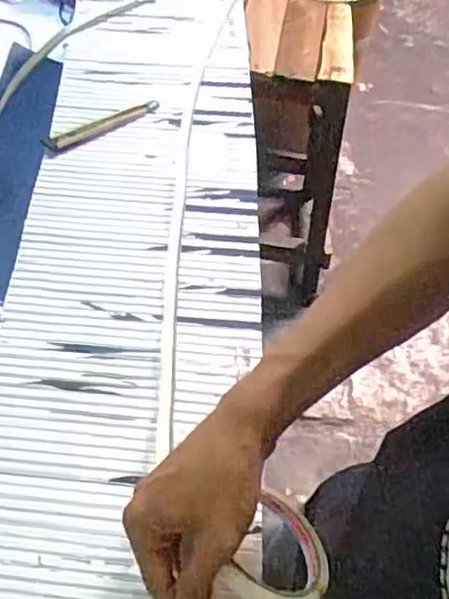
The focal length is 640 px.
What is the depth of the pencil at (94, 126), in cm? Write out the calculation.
Opposite edges: (46, 150), (159, 104)
Actual span across the line of sight ~ 13.5 cm
Span in the image = sqrt((159 - 46)**2 + (150 - 104)**2) = 122 px
Distance from the camera = focal length * actual span / span in the image = 640 * 13.5 / 122 = 70.8 cm
